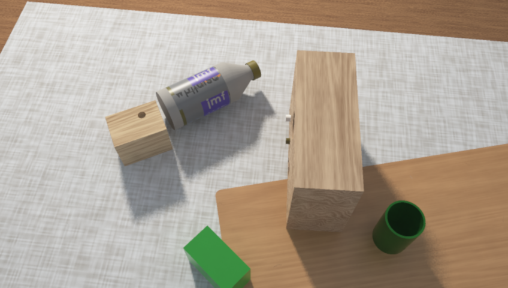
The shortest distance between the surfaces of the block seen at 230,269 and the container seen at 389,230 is 17.5 centimeters.
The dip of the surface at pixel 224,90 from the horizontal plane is 53 degrees.
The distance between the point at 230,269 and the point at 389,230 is 20.1 centimeters.
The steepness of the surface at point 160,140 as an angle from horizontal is 90 degrees.
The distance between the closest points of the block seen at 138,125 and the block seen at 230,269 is 15.6 centimeters.
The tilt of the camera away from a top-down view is 30 degrees.
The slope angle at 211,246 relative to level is 0 degrees.
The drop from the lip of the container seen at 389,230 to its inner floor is 6.8 centimeters.
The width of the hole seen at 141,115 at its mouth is 1.1 centimeters.
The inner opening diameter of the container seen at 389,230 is 4.5 centimeters.
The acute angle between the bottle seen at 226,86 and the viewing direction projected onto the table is 59 degrees.
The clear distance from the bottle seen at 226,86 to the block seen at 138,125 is 0.8 centimeters.
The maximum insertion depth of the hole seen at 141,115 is 0.6 centimeters.
